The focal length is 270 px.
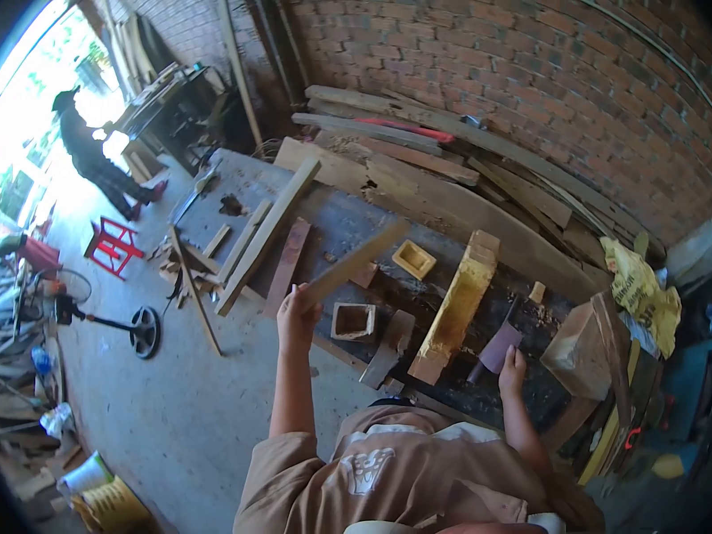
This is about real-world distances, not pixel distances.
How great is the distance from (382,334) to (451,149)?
1.019 m

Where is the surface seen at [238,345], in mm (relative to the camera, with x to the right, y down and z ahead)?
(-664, 438, 1394)

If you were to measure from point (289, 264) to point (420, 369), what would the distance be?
43.8 cm

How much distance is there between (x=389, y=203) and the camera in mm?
1110

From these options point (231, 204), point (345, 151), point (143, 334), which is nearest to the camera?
point (231, 204)

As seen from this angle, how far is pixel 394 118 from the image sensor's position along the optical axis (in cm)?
122.8

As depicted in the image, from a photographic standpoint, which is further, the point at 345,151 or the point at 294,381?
the point at 345,151

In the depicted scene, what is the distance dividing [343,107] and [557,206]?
49.52 inches

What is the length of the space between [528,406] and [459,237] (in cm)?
71.3

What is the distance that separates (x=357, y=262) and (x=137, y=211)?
2.523m

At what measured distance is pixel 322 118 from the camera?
4.132ft

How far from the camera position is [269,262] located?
76.4 cm

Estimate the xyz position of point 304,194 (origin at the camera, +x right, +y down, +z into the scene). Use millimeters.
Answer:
(-161, -226, 823)

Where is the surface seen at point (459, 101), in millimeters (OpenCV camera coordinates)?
(544, -887, 1190)

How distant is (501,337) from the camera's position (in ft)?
1.730

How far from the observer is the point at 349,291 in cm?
70.6

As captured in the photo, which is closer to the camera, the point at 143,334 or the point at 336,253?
the point at 336,253

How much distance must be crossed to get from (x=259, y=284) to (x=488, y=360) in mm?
639

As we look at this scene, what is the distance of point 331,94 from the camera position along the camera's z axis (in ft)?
4.190

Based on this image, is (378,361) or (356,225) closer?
(378,361)

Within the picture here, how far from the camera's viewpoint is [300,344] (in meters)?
0.445

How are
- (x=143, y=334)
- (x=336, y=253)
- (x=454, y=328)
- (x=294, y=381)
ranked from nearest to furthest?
(x=294, y=381) → (x=454, y=328) → (x=336, y=253) → (x=143, y=334)

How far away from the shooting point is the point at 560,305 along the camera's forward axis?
1.946 feet
